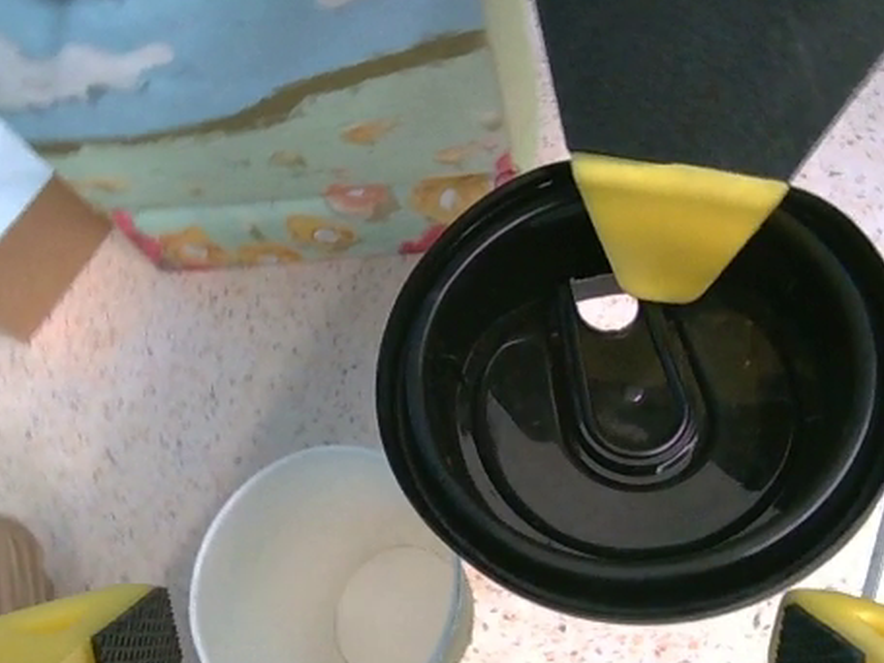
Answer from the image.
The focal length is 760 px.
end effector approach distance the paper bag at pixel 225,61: 21.8 cm
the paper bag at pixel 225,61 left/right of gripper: left
